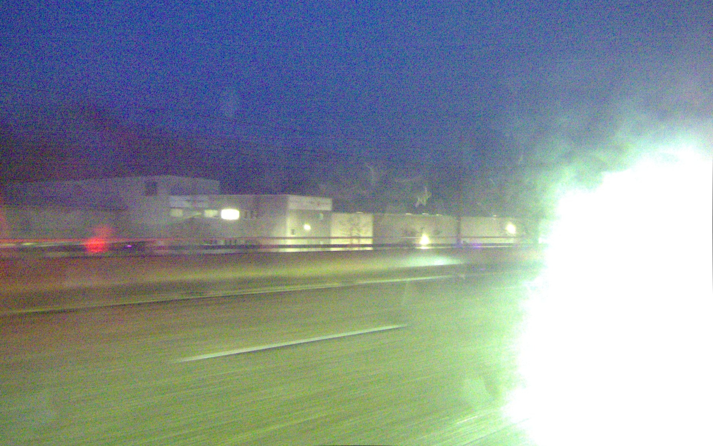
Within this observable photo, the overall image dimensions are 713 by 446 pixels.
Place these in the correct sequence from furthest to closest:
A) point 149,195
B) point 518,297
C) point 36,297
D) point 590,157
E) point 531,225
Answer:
1. point 149,195
2. point 531,225
3. point 590,157
4. point 518,297
5. point 36,297

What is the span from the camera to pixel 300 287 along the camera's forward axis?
8.23 m

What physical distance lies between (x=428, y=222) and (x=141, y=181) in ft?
164

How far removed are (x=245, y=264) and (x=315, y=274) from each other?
1.63 metres

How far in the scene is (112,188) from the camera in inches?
2540

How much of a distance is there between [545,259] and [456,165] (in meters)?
21.8

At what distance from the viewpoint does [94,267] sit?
6.51 meters

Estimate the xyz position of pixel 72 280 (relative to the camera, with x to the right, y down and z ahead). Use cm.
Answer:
(-495, 90, 631)

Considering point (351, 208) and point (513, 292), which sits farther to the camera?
point (351, 208)

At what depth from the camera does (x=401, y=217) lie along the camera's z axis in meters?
57.7

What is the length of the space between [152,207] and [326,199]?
29408mm

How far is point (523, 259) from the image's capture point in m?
12.7

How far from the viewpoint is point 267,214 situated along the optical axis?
150 ft

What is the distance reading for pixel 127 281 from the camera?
6674mm

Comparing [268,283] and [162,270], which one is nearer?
[162,270]

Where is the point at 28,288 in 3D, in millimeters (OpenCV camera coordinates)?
(-5363, 979, 5921)

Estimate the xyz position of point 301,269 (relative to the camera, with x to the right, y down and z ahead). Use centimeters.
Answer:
(-135, 98, 848)

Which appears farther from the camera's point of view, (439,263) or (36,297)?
(439,263)

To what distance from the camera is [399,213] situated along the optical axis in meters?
57.1

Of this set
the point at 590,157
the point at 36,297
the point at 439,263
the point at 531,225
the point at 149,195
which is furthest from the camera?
the point at 149,195

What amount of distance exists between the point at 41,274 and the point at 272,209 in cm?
4004

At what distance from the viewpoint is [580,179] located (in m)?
24.2

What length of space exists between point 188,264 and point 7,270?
265 cm
